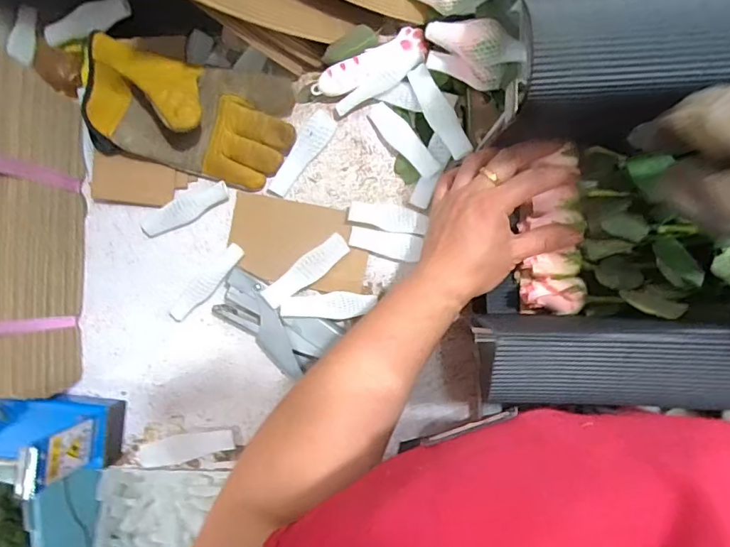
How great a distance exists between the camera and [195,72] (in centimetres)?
44.1

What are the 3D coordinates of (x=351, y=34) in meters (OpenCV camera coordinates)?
(-0.013, -0.220, 0.452)

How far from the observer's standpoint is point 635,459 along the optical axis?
0.171 meters

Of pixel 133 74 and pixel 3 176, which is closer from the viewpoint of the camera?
pixel 3 176

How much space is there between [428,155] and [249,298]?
0.215m

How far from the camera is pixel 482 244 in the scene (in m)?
0.363

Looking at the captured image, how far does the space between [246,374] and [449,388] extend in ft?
0.648

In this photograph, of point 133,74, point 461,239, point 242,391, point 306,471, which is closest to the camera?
point 306,471

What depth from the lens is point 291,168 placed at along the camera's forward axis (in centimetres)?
47.7

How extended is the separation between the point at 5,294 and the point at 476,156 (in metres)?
0.393

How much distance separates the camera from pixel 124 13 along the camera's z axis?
0.444m

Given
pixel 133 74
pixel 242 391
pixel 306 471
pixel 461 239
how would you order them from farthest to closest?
pixel 242 391 > pixel 133 74 > pixel 461 239 > pixel 306 471

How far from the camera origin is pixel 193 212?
19.12 inches

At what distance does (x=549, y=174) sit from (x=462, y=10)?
17.1 cm

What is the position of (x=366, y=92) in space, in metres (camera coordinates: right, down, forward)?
(0.001, -0.171, 0.464)

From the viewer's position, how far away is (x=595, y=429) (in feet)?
0.652

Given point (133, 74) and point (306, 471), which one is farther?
point (133, 74)

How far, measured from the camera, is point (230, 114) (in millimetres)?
461

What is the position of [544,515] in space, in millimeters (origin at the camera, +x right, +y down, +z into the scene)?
(59, 80, 165)

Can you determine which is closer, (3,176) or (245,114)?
(3,176)

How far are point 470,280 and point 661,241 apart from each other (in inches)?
5.36

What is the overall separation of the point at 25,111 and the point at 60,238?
115mm

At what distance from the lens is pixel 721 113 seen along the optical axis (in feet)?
0.756
